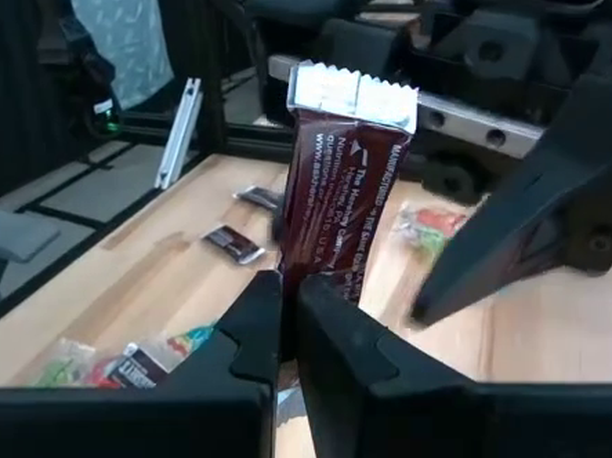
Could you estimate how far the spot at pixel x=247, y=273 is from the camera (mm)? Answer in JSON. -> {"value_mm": 405}
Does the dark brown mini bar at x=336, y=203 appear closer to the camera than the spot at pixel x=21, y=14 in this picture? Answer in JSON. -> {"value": true}
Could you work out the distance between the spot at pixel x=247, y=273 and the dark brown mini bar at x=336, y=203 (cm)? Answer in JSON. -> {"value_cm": 31.8}
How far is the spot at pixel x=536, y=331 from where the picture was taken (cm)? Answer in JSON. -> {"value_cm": 34.5}
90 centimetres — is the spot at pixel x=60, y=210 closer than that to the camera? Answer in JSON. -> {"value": false}
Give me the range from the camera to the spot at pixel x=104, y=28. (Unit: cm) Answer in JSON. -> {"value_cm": 254.4}
